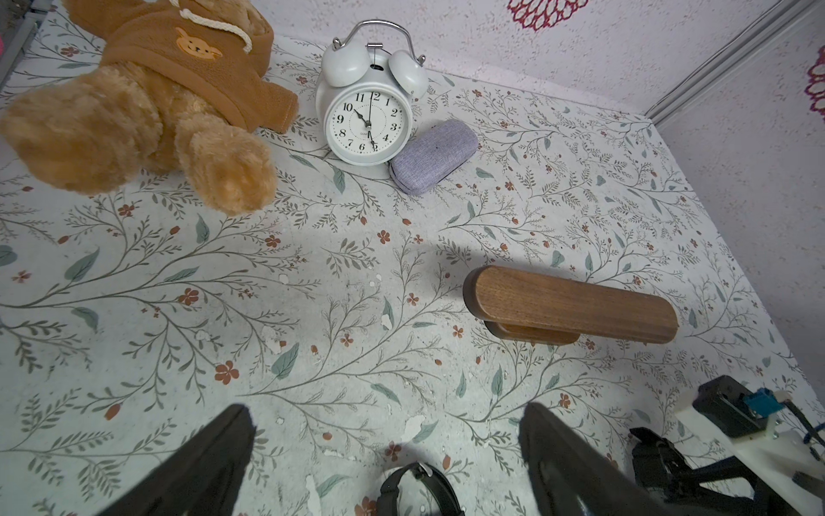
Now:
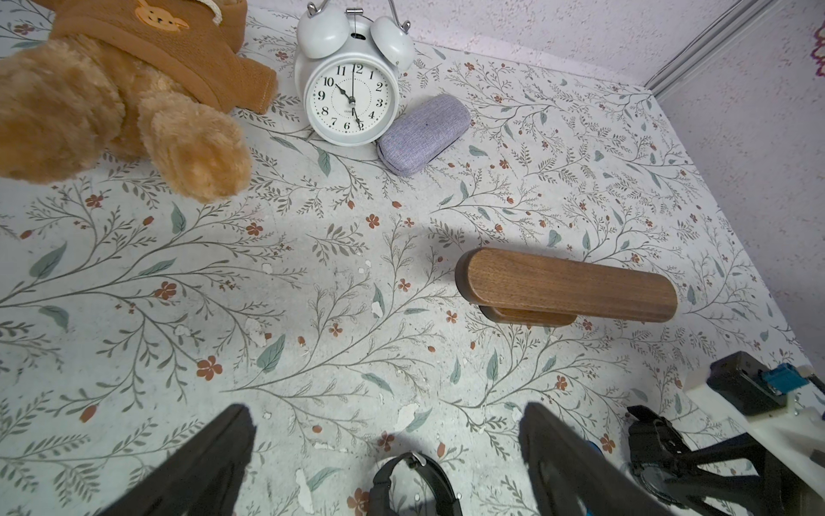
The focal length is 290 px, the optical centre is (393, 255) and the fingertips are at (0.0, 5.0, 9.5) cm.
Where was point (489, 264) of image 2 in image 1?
[496, 282]
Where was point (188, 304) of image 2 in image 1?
[209, 310]
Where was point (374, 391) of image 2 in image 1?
[383, 401]
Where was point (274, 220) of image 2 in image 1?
[291, 233]
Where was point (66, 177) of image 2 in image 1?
[111, 189]
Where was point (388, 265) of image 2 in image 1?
[398, 279]
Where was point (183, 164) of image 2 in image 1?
[217, 181]
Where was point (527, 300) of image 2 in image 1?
[531, 317]
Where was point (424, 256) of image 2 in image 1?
[432, 271]
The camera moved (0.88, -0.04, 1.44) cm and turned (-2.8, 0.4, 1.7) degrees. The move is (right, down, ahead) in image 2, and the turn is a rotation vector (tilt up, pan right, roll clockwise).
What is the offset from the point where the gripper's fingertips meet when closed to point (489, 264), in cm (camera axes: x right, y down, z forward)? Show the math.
In image 1: (496, 282)
Lens distortion: small
Corrected for the turn = (496, 282) rotated by (2.8, -0.4, -1.7) degrees = (494, 265)
Disparity in x = 494 - 489 = 5 px, too small to triangulate
Depth ≈ 24.8 cm
Right of the camera = (x - centre x) * depth / focal length = (489 - 393) * 24.8 / 290 = 8.2 cm
Down from the camera = (y - centre y) * depth / focal length = (264 - 255) * 24.8 / 290 = 0.8 cm
Offset = (right, down, depth) - fingertips = (8.2, 0.8, 24.8) - (0.0, 5.0, 9.5) = (8.2, -4.2, 15.3) cm
Is that point where the fingertips would close? no
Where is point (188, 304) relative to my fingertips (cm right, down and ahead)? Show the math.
In image 1: (209, 310)
Lens distortion: small
Corrected for the turn = (209, 310) rotated by (2.8, -0.4, -1.7) degrees = (209, 301)
Disparity in x = 209 - 188 = 21 px
Pixels from centre = 209 - 393 = -184 px
Depth = (focal length * move right - pixels from centre * move ahead) / disparity = (290 * 0.88 - (-184) * 1.44) / 21 = (255.2 - (-264.96)) / 21 = 520.16 / 21 = 24.8 cm
Right of the camera ≈ -17.4 cm
Down from the camera ≈ 4.0 cm
Offset = (right, down, depth) - fingertips = (-17.4, 4.0, 24.8) - (0.0, 5.0, 9.5) = (-17.4, -1.0, 15.3) cm
Is that point where the fingertips would close? no
